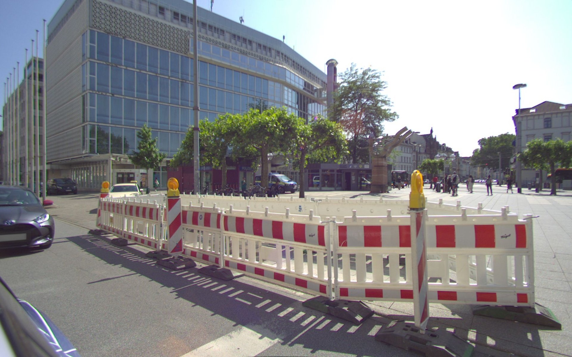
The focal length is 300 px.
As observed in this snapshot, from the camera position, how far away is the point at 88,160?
116 feet

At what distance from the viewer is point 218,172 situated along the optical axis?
2469 cm

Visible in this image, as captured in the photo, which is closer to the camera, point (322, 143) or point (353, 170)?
point (322, 143)

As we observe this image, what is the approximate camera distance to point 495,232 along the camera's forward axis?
130 inches

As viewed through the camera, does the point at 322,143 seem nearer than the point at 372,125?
Yes

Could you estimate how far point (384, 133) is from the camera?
5091 cm

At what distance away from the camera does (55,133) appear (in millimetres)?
51092

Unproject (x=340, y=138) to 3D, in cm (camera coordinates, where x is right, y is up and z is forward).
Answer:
(430, 278, 2168)

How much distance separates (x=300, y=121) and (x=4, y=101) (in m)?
32.7

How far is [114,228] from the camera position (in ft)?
27.3

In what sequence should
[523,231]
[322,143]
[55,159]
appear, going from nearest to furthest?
[523,231]
[322,143]
[55,159]

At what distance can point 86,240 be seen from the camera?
8.38 metres

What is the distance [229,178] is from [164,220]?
18.6 meters

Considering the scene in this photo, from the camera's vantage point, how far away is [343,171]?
35.9m

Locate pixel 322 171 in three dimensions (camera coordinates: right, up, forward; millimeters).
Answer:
(4746, 712, 34282)

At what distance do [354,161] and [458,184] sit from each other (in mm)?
27727

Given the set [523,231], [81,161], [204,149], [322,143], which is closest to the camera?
[523,231]

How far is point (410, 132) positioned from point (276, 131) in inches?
601

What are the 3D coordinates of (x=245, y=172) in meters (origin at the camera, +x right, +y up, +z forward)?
(-3.08, 0.41, 25.63)

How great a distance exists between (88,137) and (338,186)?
33.6 m

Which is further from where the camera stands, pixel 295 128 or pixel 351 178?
pixel 351 178

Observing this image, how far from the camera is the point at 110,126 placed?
41663 millimetres

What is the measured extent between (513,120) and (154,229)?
8800 centimetres
